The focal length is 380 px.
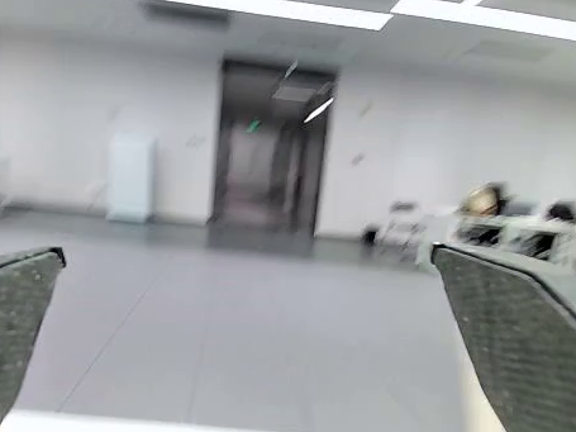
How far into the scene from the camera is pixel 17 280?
75 mm

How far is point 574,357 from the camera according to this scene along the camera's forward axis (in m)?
0.056

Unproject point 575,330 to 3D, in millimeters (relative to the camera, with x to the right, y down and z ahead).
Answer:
(41, 17, 56)

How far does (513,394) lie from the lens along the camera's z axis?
0.068 metres

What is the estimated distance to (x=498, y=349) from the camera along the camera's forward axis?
72mm

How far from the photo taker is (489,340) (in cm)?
7.5

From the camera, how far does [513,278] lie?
2.71 inches

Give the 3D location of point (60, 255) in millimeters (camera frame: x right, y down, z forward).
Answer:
(-58, 10, 94)

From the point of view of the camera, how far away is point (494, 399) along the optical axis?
74 millimetres

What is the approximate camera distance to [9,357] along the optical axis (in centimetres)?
7.2

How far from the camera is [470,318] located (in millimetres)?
82
